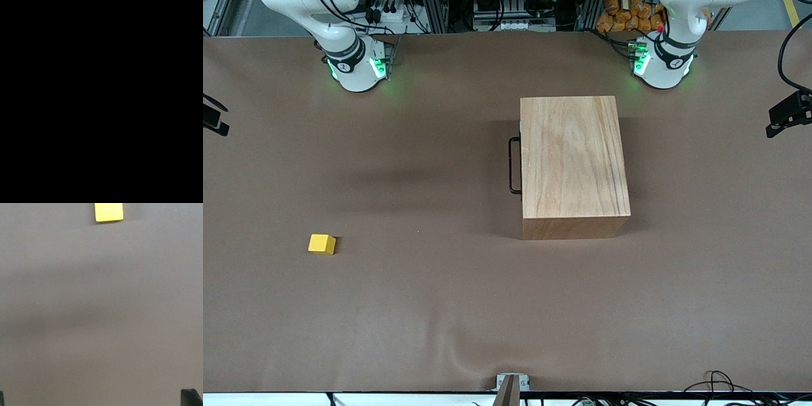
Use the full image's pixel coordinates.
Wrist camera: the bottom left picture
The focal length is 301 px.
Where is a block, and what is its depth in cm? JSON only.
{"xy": [108, 207], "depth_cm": 54.8}
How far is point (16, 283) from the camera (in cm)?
62.5
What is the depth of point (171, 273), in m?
0.603
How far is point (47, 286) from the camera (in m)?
0.622
